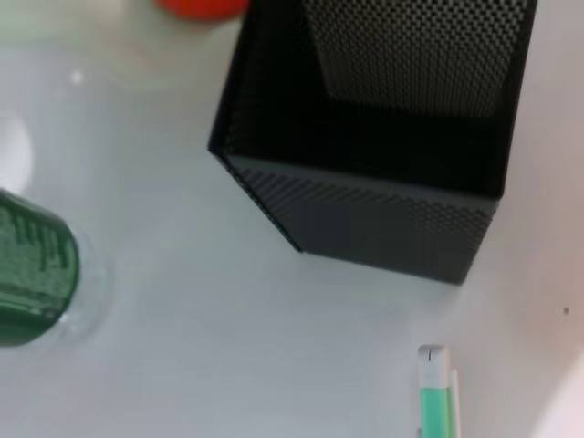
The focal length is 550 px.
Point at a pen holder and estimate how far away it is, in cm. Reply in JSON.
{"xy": [383, 137], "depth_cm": 24.7}
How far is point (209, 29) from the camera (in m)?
0.281
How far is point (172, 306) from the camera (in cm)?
24.8
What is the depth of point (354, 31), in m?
0.197
